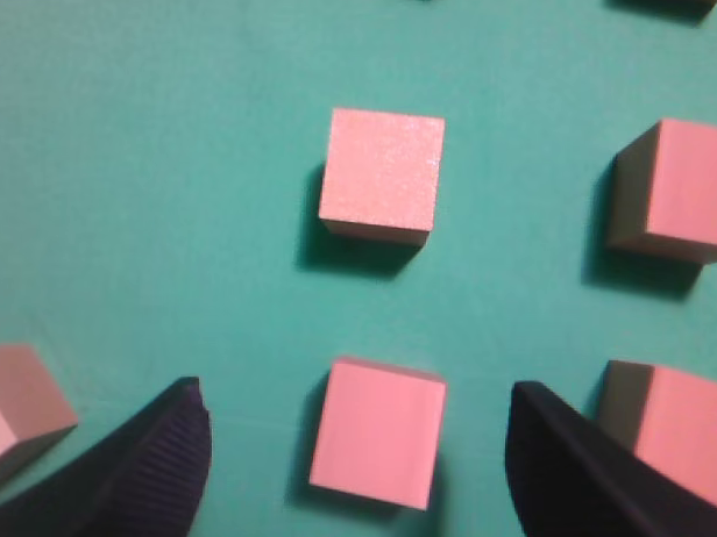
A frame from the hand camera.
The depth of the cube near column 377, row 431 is 0.145 metres.
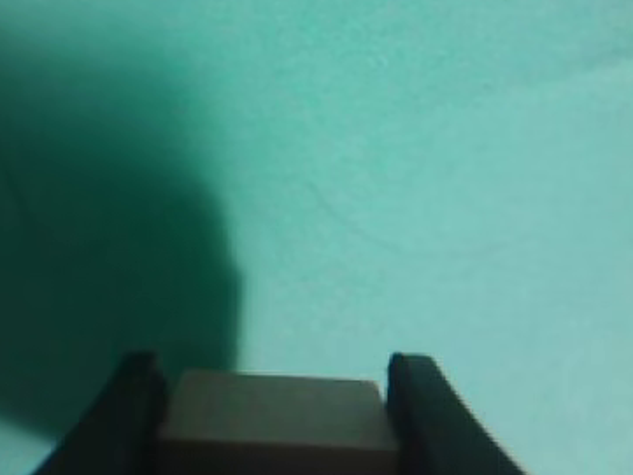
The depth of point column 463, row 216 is 0.165 metres.
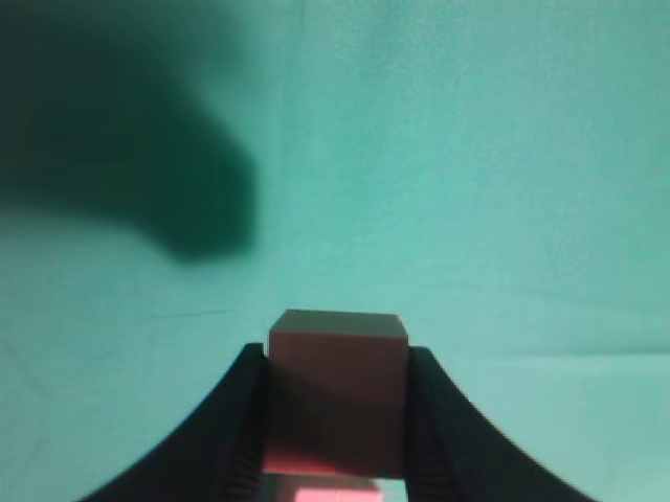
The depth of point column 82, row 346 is 0.176 metres.
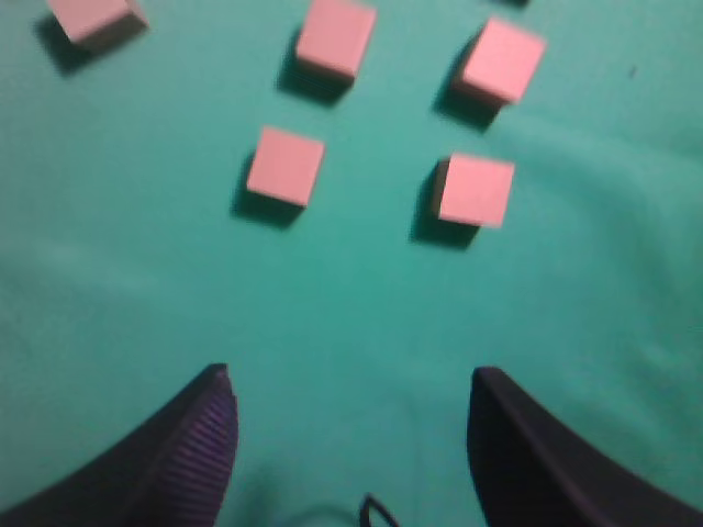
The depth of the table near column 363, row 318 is 0.301 metres.
